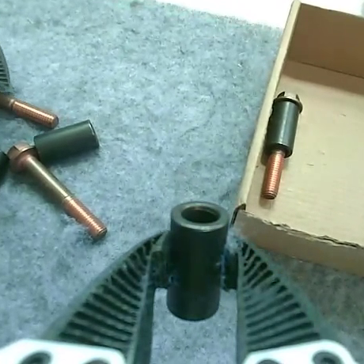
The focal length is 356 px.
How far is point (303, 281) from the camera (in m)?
0.201
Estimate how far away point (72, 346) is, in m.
0.075
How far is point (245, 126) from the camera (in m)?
0.246
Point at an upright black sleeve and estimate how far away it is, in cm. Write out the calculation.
Pixel: (197, 257)
Opposite edges: (186, 320), (200, 202)
Apparent size = √((200 - 186)² + (320 - 202)²) = 119 px
Physical size ≈ 4.0 cm
Depth = focal length · physical size / apparent size = 356 · 4.0 / 119 = 12.0 cm
